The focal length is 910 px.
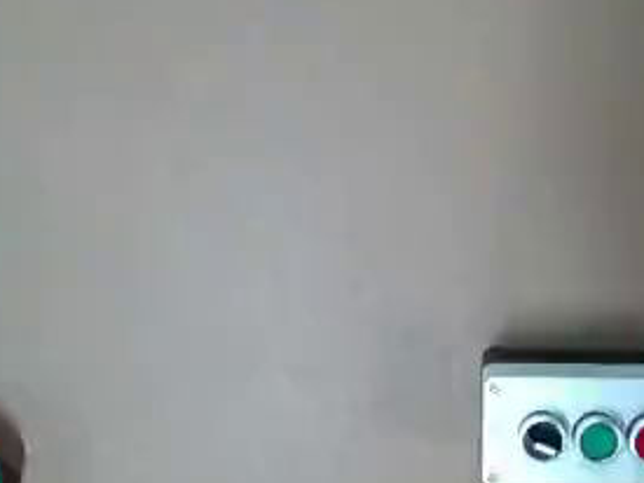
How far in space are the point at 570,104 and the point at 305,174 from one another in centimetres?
17.7

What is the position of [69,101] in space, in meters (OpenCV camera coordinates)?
(-0.160, -0.089, 0.623)

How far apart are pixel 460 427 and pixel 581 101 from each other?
0.232 m

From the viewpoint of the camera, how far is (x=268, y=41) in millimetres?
596

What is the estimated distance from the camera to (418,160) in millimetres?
592

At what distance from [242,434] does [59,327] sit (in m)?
0.143

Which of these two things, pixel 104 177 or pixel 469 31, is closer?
pixel 469 31

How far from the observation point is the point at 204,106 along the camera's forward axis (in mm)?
609

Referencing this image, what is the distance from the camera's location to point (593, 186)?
576 mm

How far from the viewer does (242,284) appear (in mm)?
622

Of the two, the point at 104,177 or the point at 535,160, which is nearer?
the point at 535,160

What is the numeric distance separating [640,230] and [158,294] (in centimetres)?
32.4

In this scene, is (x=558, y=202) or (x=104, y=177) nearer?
(x=558, y=202)

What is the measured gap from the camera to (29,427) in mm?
660

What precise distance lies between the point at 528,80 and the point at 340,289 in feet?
0.600

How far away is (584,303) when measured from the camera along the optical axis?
23.11 inches

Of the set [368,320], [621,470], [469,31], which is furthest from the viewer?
[368,320]

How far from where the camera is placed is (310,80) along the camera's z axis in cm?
59.6

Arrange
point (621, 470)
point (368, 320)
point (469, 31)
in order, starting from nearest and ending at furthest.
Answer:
point (621, 470)
point (469, 31)
point (368, 320)

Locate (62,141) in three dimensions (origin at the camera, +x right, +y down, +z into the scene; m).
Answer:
(-0.166, -0.064, 0.627)

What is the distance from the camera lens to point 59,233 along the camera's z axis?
0.637 m

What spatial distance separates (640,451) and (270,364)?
9.95 inches

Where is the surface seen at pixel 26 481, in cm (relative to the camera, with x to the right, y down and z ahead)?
(-20.6, 17.1, 66.7)
